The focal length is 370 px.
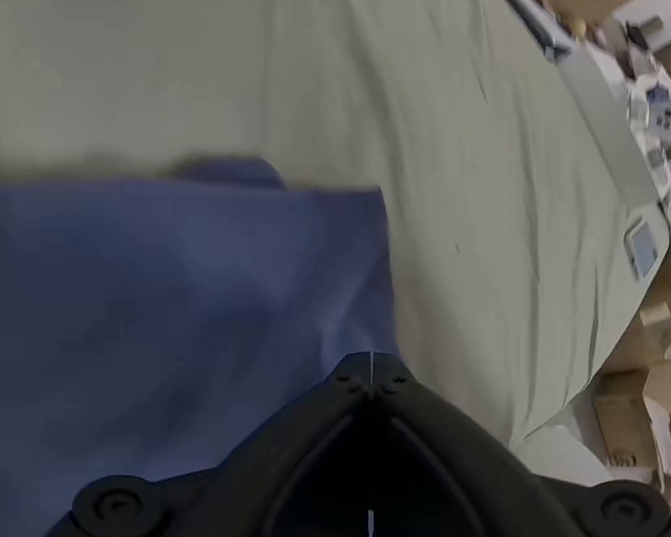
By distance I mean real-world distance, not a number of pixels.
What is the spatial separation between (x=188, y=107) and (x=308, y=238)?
9.3 centimetres

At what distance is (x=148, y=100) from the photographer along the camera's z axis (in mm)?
161

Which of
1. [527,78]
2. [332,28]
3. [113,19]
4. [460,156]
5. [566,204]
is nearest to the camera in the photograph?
[113,19]

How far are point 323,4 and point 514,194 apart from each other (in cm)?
22.5

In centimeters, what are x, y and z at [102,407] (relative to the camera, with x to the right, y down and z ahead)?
(-9.1, 5.8, 12.4)

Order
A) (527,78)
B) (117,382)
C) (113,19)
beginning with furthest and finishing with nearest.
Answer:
1. (527,78)
2. (113,19)
3. (117,382)

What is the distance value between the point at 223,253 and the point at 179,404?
65mm

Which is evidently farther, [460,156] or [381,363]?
[460,156]

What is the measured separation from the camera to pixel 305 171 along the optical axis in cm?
19.6

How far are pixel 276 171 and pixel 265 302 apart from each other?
0.069 meters

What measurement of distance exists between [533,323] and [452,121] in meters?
0.176

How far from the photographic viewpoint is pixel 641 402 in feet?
3.353

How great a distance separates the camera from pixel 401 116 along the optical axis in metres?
0.243

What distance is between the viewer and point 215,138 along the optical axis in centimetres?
17.5

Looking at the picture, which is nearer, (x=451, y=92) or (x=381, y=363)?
(x=381, y=363)

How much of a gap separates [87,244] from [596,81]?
639 mm

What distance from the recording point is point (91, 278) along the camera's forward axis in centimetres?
12.6

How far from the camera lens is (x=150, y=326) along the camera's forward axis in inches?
5.41

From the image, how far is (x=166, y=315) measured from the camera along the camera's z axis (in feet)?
0.464

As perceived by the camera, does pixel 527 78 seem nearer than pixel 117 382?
No

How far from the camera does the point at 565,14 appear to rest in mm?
610

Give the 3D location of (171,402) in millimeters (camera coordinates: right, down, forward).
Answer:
(-66, 56, 138)

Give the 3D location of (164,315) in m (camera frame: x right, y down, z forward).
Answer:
(-0.069, 0.021, 0.141)
